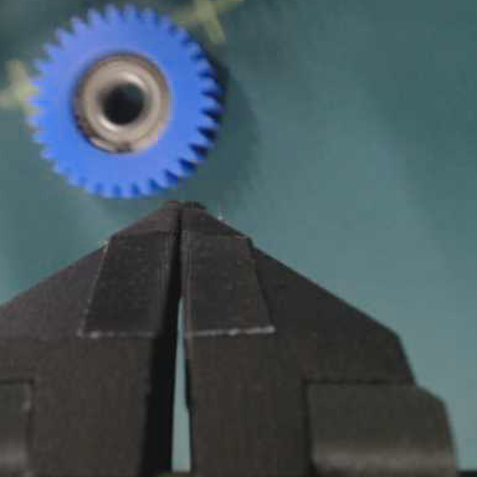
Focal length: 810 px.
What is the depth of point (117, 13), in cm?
26.7
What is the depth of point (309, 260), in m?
0.273
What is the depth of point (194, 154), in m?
0.261
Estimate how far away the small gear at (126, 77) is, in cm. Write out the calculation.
Real size: about 6.2 cm
Edges: (126, 8), (126, 196)
Size in pixels = 196 - 8 = 188 px
Distance from the camera = focal length * real size / size in pixels = 810 * 6.2 / 188 = 26.7 cm
